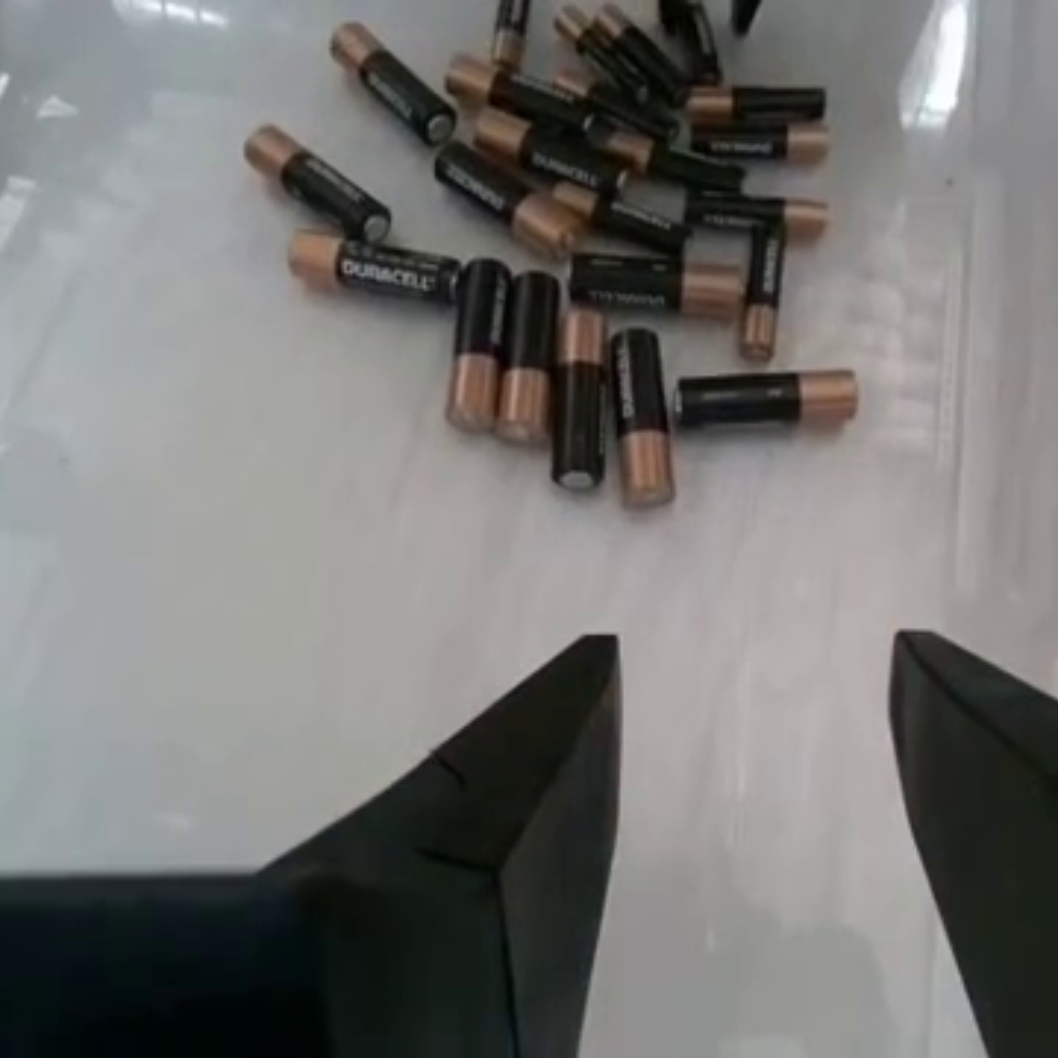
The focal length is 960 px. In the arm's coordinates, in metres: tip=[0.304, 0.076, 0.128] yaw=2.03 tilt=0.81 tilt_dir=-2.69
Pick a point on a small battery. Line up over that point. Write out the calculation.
Small battery: pixel (583, 392)
Going straight down, the gripper lands at: (701, 835)
Offset right in the picture ≈ -0.031 m
Offset up in the picture ≈ 0.109 m
Picture right, in the arm's axes = (cos(yaw), sin(yaw)) = (cos(2.03), sin(2.03)) = (-0.443, 0.896)
Picture up, in the arm's axes = (-sin(yaw), cos(yaw)) = (-0.896, -0.443)
Move = offset right × picture right + offset up × picture up = -0.031 × (-0.443, 0.896) + 0.109 × (-0.896, -0.443) = (-0.084, -0.076) m
Target = tip + move = (0.304, 0.076) + (-0.084, -0.076) = (0.220, 0.000) m
Distance to move = √((-0.084)² + (-0.076)²) = 0.113 m
Lined up already (within 0.02 m)? 0.113 ≥ 0.02, so no
